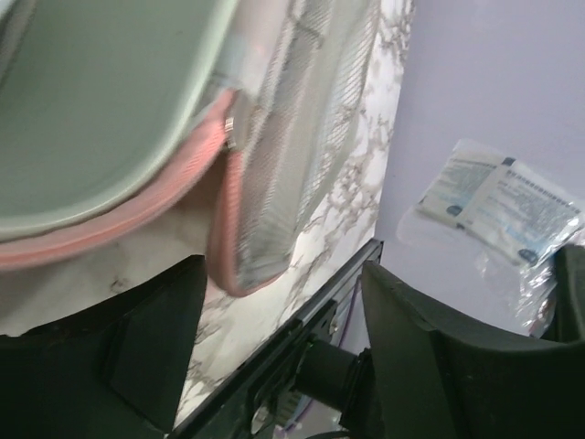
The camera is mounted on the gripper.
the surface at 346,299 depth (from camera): 0.55 m
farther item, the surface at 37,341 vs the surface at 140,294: the surface at 140,294
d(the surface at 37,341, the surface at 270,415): 0.36 m
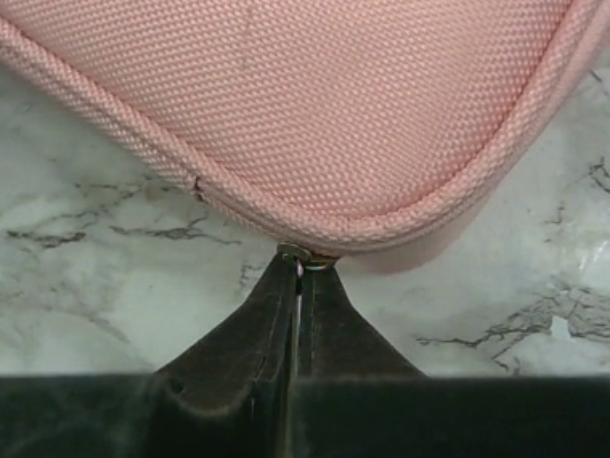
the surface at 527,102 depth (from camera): 0.11 m
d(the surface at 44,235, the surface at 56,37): 0.12 m
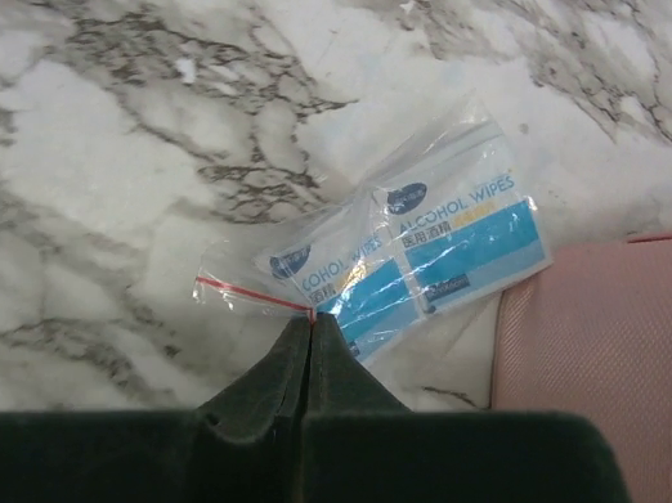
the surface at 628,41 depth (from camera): 0.22 m
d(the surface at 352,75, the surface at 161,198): 0.08 m
